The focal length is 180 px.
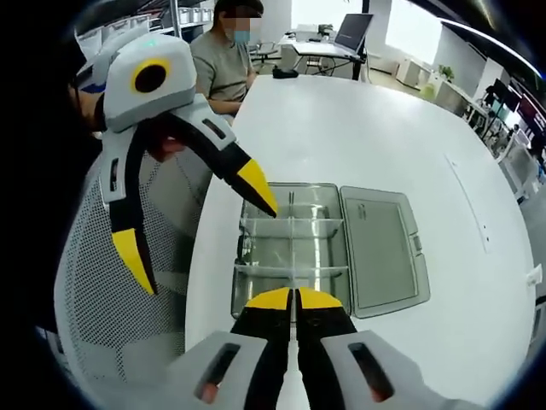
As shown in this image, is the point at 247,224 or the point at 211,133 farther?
the point at 247,224

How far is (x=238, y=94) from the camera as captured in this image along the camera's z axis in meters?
0.765

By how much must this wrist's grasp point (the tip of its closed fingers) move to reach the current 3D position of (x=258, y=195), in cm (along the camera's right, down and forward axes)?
(-3.4, -6.6, 1.3)

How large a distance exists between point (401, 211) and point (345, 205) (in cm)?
9.9

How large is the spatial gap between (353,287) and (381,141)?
34.0cm

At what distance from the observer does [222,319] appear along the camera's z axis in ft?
0.589

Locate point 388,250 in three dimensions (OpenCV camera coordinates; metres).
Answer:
(0.133, 0.055, 0.206)

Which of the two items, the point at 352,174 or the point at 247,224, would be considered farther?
the point at 352,174

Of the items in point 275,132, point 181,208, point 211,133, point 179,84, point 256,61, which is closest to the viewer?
point 179,84

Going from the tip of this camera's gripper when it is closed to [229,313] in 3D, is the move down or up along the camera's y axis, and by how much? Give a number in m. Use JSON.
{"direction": "down", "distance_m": 0.071}

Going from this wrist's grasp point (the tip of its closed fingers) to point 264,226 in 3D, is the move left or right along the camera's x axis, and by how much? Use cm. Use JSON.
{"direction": "left", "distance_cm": 3.9}

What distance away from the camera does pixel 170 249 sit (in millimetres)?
222

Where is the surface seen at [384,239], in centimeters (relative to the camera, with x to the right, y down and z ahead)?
(12.9, 4.1, 21.4)

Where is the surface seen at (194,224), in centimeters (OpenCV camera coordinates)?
(-15.4, 2.6, 26.9)

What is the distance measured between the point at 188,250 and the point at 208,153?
184mm

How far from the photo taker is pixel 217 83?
64.5 cm

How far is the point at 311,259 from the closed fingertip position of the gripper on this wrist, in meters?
0.096

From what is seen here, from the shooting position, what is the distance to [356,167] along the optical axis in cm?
30.7

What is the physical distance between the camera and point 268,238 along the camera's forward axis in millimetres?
237

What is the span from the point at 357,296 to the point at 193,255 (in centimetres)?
21.4

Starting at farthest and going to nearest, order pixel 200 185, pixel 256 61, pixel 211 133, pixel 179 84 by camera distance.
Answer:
pixel 256 61, pixel 200 185, pixel 211 133, pixel 179 84

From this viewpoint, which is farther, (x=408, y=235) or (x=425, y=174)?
(x=425, y=174)

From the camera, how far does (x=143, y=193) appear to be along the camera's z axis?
0.196m

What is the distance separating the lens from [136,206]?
0.309 ft

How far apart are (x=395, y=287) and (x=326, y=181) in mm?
193

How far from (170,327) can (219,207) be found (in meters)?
0.200

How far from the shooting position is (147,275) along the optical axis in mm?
86
